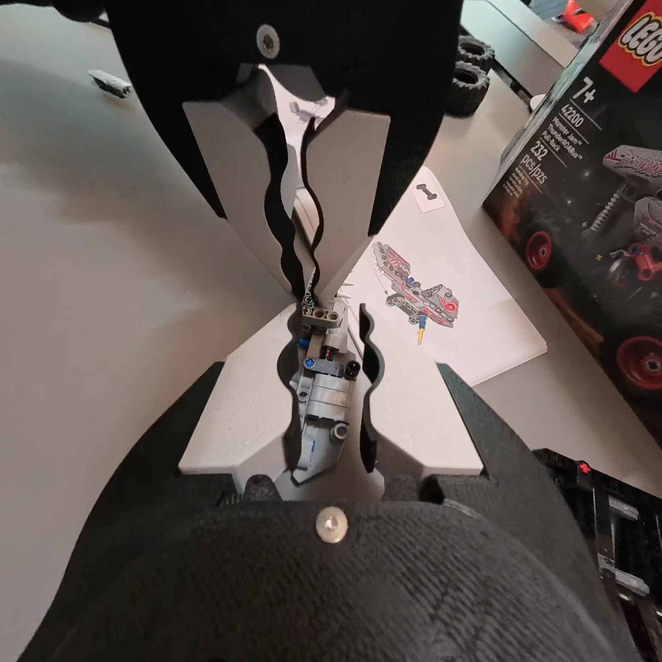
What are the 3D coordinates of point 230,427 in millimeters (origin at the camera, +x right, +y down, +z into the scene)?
(-26, 25, 71)

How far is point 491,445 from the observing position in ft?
0.222

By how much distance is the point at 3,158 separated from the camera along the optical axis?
0.693 feet

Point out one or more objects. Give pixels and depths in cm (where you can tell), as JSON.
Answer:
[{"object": "thin dark grey holed beam", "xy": [309, 286]}, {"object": "grey Lego assembly", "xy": [324, 392], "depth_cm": 15.4}, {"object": "white table", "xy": [89, 250], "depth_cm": 18.8}, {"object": "open instruction booklet", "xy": [465, 250], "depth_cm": 22.3}, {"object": "Lego box", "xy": [590, 215], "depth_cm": 17.5}]

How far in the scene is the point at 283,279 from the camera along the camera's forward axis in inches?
5.50

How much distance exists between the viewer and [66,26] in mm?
288

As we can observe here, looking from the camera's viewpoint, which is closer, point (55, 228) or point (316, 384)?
point (316, 384)

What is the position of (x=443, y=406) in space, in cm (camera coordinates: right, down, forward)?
(3.2, 2.1, 7.8)

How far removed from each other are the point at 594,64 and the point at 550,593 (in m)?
0.248

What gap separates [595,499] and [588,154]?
0.635 feet

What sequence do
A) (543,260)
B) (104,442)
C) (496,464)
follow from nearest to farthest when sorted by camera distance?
(496,464), (104,442), (543,260)

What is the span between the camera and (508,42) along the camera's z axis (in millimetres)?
385

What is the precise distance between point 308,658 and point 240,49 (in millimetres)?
121

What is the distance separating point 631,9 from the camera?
13.7 cm

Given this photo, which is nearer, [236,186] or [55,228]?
[236,186]

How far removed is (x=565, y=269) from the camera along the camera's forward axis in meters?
0.197

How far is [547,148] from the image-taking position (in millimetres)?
187

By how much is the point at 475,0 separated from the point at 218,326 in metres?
0.645
